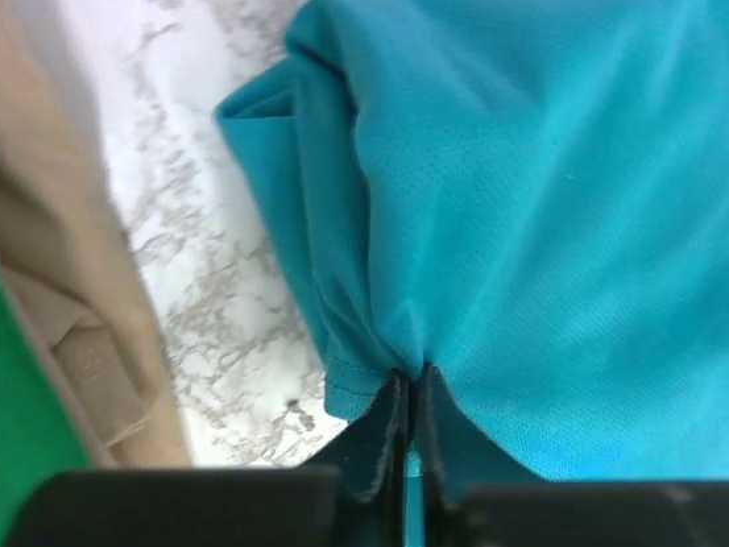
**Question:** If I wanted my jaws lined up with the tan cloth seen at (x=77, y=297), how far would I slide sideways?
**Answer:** left by 8.4 cm

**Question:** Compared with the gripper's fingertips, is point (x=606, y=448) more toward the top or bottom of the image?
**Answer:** bottom

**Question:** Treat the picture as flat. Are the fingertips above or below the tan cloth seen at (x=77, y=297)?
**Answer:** below

